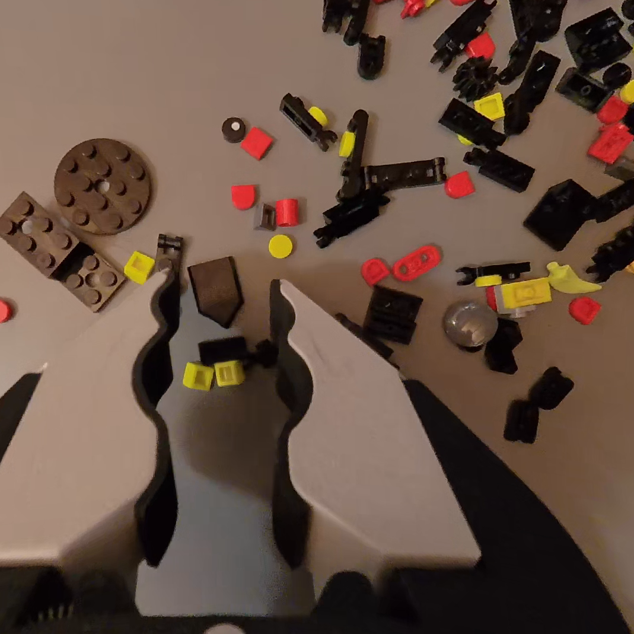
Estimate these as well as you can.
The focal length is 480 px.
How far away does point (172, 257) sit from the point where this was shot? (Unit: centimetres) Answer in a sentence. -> From the viewpoint of this photo, point (172, 257) is 15.6 cm away.
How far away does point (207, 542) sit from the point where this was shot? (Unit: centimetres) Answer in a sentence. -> From the viewpoint of this photo, point (207, 542) is 15.8 cm away.
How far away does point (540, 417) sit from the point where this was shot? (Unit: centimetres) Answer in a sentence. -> From the viewpoint of this photo, point (540, 417) is 18.0 cm away.
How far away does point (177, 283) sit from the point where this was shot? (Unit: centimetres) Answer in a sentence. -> From the viewpoint of this photo, point (177, 283) is 13.0 cm away.
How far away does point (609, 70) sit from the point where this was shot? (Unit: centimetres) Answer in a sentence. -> From the viewpoint of this photo, point (609, 70) is 18.5 cm away.
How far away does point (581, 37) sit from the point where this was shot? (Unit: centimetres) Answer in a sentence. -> From the viewpoint of this photo, point (581, 37) is 18.0 cm away.
